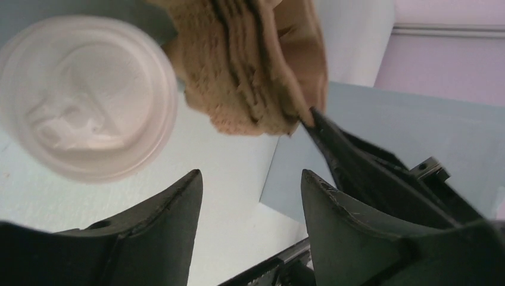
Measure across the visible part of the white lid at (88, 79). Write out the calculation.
True size ≈ 8.8 cm
Edges: (88, 16), (88, 182)
Size in pixels = 182 - 16 = 166 px
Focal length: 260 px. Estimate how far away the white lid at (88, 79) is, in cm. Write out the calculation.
Distance from the camera = focal length · true size / size in pixels = 260 · 8.8 / 166 = 13.8 cm
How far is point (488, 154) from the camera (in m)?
0.258
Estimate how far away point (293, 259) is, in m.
0.643
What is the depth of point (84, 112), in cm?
14.3
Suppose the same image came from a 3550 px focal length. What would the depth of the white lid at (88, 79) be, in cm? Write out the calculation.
Distance from the camera = focal length · true size / size in pixels = 3550 · 8.8 / 166 = 188.2 cm
